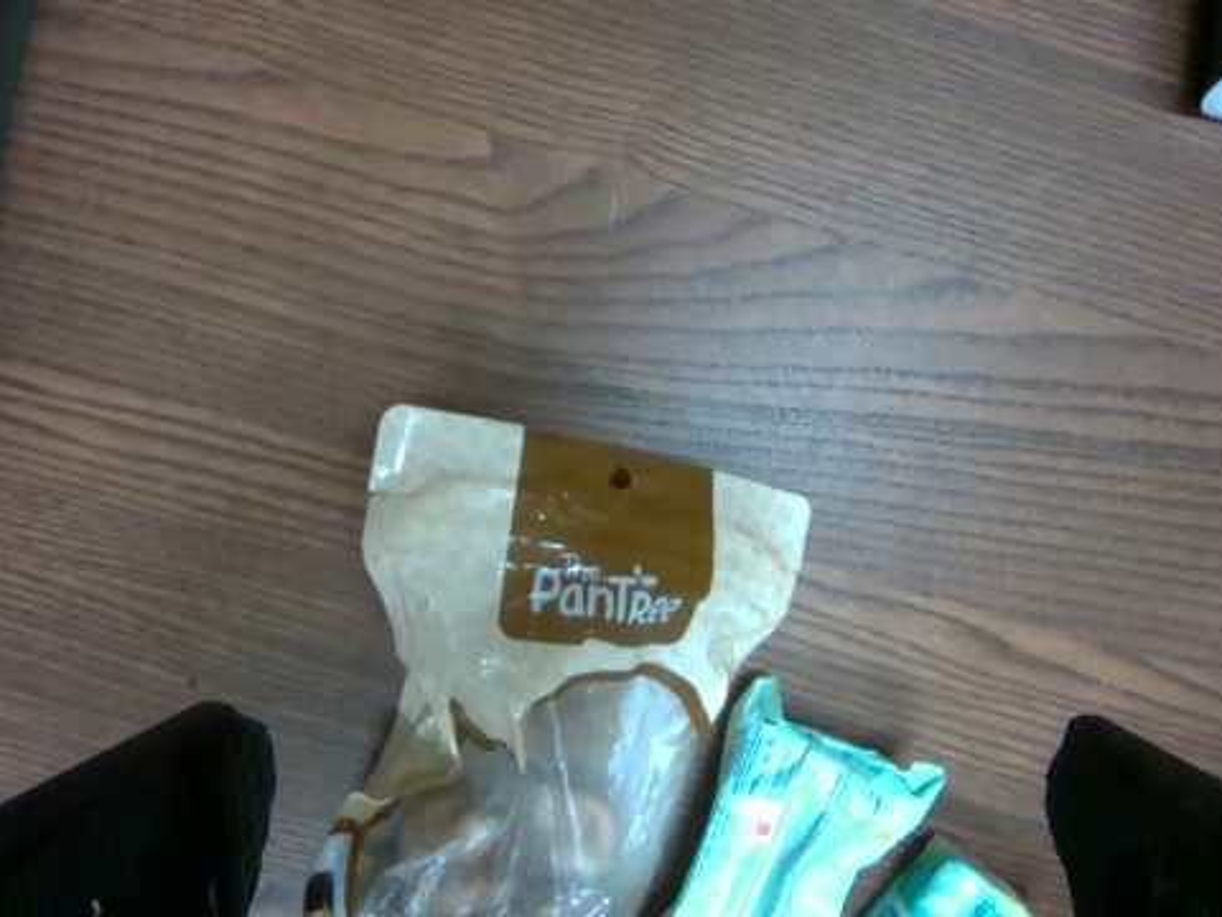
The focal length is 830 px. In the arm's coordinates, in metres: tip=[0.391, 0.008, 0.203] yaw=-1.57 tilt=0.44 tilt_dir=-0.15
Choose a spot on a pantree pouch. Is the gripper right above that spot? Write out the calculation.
Pantree pouch: at (584, 564)
Where the gripper would land: (609, 561)
Gap right in the picture ≈ -0.008 m
Gap up in the picture ≈ -0.001 m
Picture right, in the arm's axes = (cos(yaw), sin(yaw)) = (cos(-1.57), sin(-1.57)) = (0.001, -1.000)
Picture up, in the arm's axes = (-sin(yaw), cos(yaw)) = (1.000, 0.001)
Move = gap right × picture right + gap up × picture up = -0.008 × (0.001, -1.000) + (-0.001) × (1.000, 0.001) = (-0.001, 0.008) m
Target = tip + move = (0.391, 0.008) + (-0.001, 0.008) = (0.390, 0.016) m
Distance to move = √((-0.001)² + 0.008²) = 0.008 m
Lined up (within 0.02 m)? 0.008 < 0.02, so yes
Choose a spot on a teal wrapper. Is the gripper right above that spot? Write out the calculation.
Teal wrapper: at (958, 880)
Where the gripper would land: (609, 561)
Gap right in the picture ≈ 0.126 m
Gap up in the picture ≈ -0.116 m
Picture right, in the arm's axes = (cos(yaw), sin(yaw)) = (cos(-1.57), sin(-1.57)) = (0.001, -1.000)
Picture up, in the arm's axes = (-sin(yaw), cos(yaw)) = (1.000, 0.001)
Move = gap right × picture right + gap up × picture up = 0.126 × (0.001, -1.000) + (-0.116) × (1.000, 0.001) = (-0.116, -0.126) m
Target = tip + move = (0.391, 0.008) + (-0.116, -0.126) = (0.275, -0.118) m
Distance to move = √((-0.116)² + (-0.126)²) = 0.171 m
Lined up (within 0.02 m)? 0.171 ≥ 0.02, so no
